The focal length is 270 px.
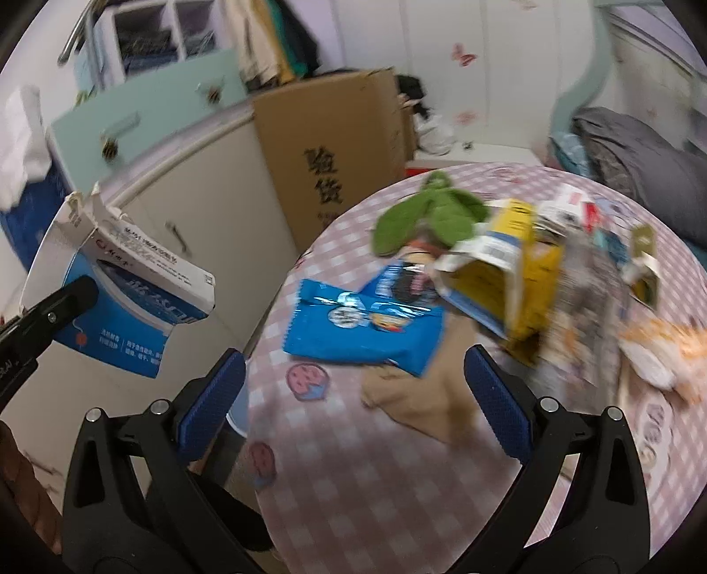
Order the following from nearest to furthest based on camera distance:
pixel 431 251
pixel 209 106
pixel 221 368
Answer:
pixel 221 368
pixel 431 251
pixel 209 106

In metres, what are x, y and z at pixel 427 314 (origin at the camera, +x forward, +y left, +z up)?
(0.169, -0.046, -0.027)

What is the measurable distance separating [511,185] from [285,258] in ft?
3.303

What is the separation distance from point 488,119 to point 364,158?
87.3 centimetres

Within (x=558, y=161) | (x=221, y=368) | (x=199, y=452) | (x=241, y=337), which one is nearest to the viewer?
(x=199, y=452)

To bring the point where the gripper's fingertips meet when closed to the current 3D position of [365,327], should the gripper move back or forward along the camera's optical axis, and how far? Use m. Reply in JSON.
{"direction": "forward", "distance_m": 0.037}

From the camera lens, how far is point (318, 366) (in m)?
0.172

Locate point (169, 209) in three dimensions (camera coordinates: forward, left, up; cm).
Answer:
(59.1, 49.5, 16.7)

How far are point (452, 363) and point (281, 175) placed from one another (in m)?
0.955

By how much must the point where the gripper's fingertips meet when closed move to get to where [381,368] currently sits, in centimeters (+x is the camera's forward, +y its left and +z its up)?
(3.2, -1.5, -2.3)

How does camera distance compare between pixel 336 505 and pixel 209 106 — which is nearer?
pixel 336 505

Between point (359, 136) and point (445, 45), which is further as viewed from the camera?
point (445, 45)

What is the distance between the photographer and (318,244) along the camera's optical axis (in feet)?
0.875

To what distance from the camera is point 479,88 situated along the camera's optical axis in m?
1.043

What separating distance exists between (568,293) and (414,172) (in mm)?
1177

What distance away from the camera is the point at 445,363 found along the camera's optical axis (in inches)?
6.06

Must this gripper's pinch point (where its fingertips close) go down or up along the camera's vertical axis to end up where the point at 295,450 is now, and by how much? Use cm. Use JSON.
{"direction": "down", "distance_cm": 6.7}

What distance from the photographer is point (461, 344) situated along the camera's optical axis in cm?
16.1

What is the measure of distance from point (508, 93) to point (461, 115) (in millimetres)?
302

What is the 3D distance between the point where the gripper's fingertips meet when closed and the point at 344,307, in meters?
0.051

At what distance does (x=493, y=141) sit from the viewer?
1.223 m

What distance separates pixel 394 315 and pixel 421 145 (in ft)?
4.038

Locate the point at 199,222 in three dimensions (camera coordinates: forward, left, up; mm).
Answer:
(698, 458, 146)

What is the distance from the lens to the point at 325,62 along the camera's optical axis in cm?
110.3

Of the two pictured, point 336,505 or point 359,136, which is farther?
point 359,136

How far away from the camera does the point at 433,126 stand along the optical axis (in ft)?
3.587

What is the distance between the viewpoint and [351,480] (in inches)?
4.53
